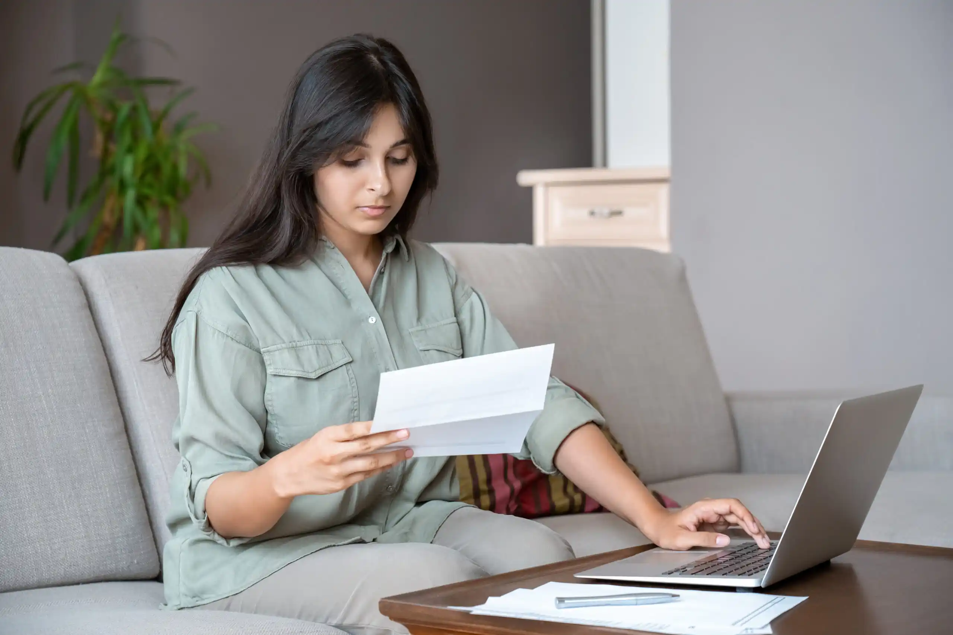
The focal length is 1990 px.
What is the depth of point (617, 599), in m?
2.668
